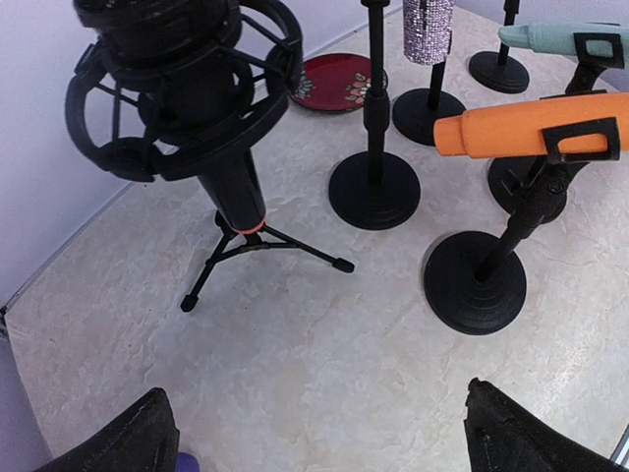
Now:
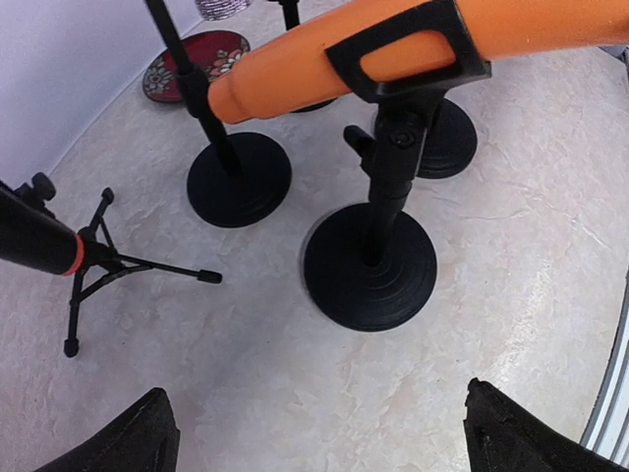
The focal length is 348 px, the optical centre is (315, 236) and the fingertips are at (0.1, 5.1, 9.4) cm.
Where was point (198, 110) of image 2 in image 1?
[374, 127]
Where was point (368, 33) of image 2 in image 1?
[570, 127]
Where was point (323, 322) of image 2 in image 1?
[433, 319]
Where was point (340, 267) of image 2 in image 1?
[455, 278]
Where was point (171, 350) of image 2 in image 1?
[295, 322]
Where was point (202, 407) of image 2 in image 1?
[314, 376]
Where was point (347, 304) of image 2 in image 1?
[455, 308]
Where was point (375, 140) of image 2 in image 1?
[525, 184]
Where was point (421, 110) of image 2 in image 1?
[568, 171]
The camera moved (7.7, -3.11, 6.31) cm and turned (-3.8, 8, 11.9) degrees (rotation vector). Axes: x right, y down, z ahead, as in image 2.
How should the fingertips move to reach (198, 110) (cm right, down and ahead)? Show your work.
Same point in image 1: (374, 127)
Lens distortion: too large to triangulate
Estimated depth ≈ 24.3 cm
Right of the camera ≈ -8.9 cm
Down from the camera ≈ -9.6 cm
Offset = (right, down, depth) - fingertips = (-8.9, -9.6, 24.3) - (0.1, 5.1, 9.4) = (-9.0, -14.7, 14.9) cm
Between the fingers? no
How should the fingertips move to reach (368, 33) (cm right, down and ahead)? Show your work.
Same point in image 1: (570, 127)
Lens distortion: too large to triangulate
Estimated depth ≈ 9.1 cm
Right of the camera ≈ 1.6 cm
Down from the camera ≈ -6.0 cm
Offset = (right, down, depth) - fingertips = (1.6, -6.0, 9.1) - (0.1, 5.1, 9.4) = (1.5, -11.1, -0.3) cm
Between the fingers? no
